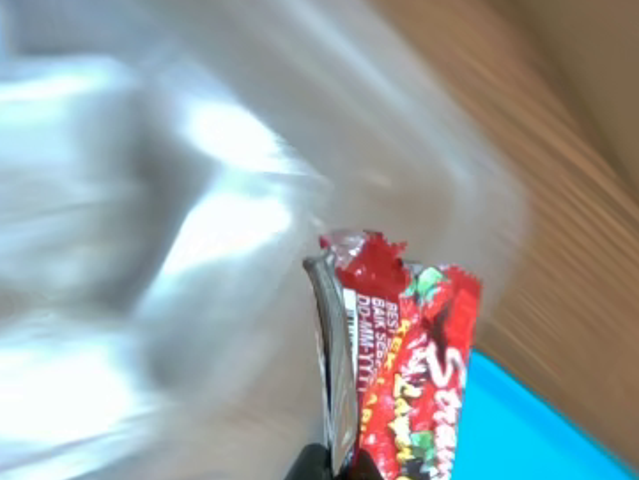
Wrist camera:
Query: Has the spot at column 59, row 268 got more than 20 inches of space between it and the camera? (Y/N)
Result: N
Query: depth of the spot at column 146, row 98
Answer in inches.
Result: 8.2 inches
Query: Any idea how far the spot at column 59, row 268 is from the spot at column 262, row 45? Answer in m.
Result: 0.112 meters
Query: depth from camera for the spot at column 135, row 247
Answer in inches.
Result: 8.2 inches
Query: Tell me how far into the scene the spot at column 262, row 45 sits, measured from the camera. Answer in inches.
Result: 8.9 inches
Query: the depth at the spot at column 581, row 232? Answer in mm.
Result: 330 millimeters
